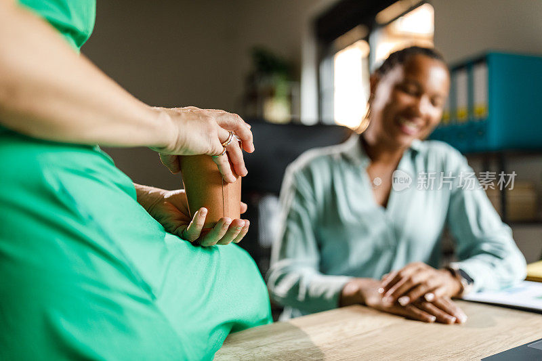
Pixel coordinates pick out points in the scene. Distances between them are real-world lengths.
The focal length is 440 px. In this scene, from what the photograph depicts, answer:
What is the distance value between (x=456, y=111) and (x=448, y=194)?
916 millimetres

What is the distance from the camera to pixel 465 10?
2322 mm

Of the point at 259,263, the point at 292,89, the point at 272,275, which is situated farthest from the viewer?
the point at 292,89

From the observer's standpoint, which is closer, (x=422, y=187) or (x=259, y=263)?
(x=422, y=187)

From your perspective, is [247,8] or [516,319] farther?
[247,8]

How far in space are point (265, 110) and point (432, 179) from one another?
3.27m

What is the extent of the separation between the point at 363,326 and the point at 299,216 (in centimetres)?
63

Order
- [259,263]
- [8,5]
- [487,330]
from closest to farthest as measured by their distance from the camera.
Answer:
[8,5]
[487,330]
[259,263]

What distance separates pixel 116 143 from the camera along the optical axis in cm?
36

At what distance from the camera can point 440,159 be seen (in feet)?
4.73

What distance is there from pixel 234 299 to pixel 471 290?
621 millimetres

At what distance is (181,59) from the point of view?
312 cm

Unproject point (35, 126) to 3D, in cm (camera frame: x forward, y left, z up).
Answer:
(32, 17, 4)

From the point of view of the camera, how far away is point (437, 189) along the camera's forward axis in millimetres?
1398

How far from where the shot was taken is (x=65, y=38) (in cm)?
36

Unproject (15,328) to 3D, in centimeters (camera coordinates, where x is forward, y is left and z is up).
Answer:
(35, 20, -12)

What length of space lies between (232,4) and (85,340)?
215 inches

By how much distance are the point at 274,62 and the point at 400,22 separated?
141 centimetres

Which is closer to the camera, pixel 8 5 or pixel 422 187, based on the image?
pixel 8 5

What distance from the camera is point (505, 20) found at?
2.00 m

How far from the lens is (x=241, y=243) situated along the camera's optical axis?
1373 mm

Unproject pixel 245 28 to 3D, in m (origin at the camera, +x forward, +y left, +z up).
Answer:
(5.23, 0.30, 1.81)

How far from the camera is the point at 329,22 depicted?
3.93 metres
